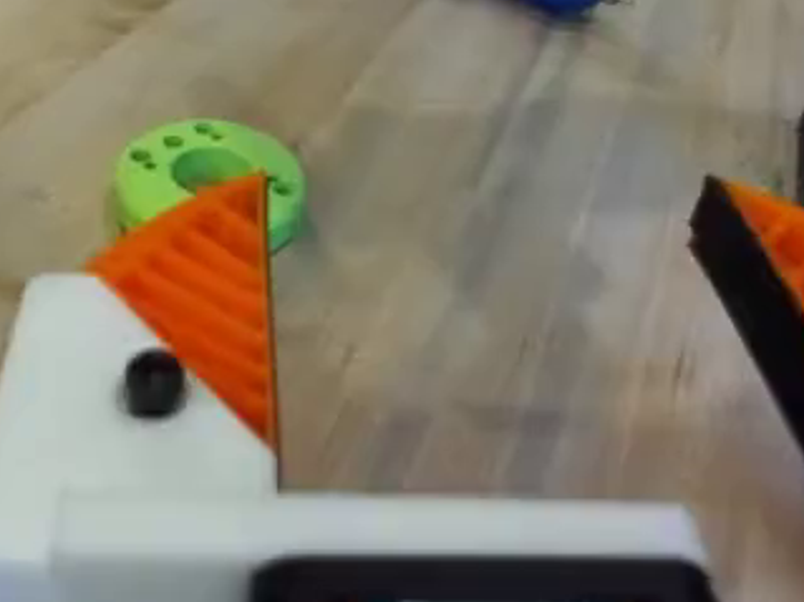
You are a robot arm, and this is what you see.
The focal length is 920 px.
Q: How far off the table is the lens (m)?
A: ~0.283 m
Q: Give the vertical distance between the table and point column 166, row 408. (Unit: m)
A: ~0.182 m
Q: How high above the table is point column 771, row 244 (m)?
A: ~0.209 m
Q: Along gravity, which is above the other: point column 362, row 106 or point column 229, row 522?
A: Point column 229, row 522
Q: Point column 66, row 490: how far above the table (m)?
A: ~0.183 m
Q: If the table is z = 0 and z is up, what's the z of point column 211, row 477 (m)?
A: ~0.185 m
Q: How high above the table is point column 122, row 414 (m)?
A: ~0.182 m
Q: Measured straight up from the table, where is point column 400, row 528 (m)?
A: ~0.195 m
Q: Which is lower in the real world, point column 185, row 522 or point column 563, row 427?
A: Point column 563, row 427
